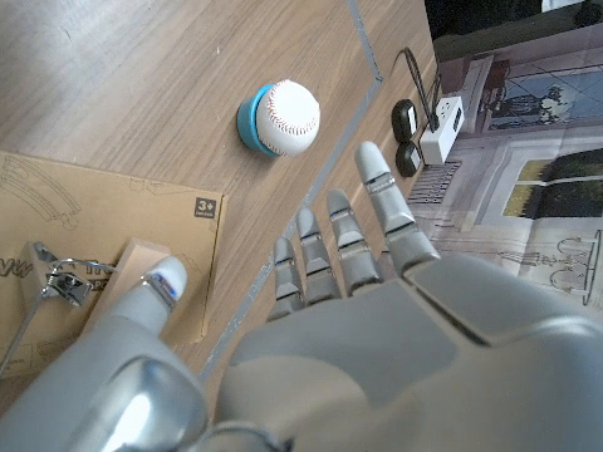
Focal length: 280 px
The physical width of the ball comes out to 6.6 cm.
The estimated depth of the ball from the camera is 28.0 cm.
